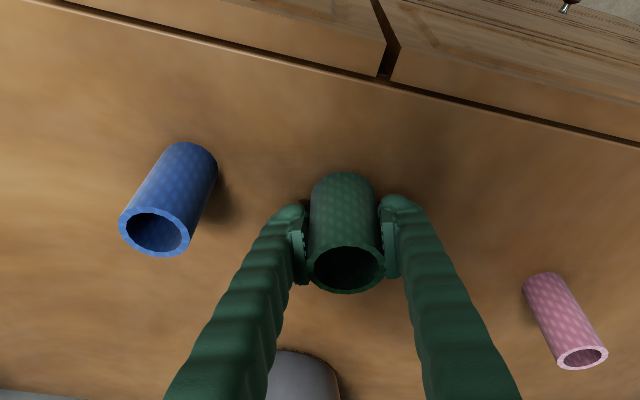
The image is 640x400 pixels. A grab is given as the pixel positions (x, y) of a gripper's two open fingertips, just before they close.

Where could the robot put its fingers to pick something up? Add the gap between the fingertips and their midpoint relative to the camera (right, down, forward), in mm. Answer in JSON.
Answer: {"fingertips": [[523, 330], [600, 306]], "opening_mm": 54, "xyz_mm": [178, 88, 277]}

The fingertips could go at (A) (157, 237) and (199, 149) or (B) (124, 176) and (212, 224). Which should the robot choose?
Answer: B

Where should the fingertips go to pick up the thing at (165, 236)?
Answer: [[123, 171], [221, 217]]

